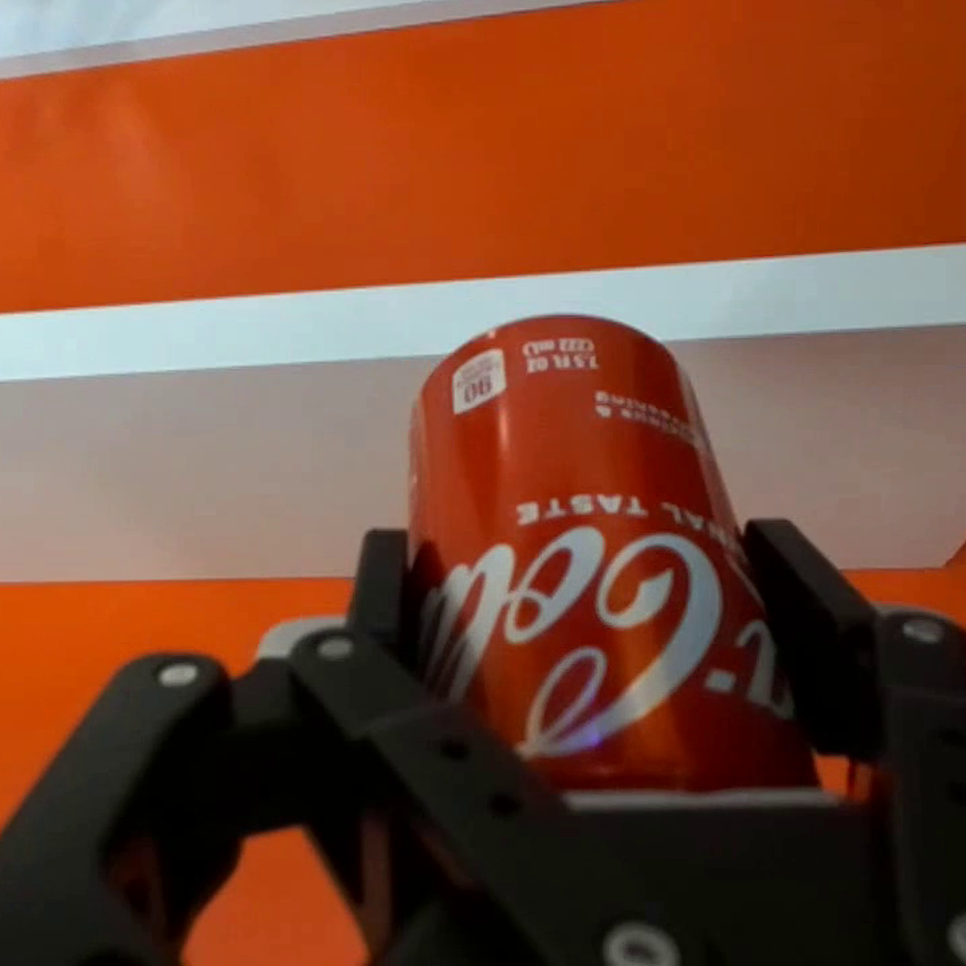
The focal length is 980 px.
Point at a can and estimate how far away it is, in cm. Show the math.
Pixel: (577, 444)
Opposite edges: (419, 633), (738, 530)
Apparent size = √((738 − 419)² + (633 − 530)²) = 335 px
Actual size ≈ 5.1 cm
Distance from the camera = focal length × actual size ÷ apparent size = 980 × 5.1 ÷ 335 = 14.9 cm
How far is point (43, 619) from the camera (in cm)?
49.7
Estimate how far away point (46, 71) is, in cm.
72.0
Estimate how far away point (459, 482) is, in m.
0.156
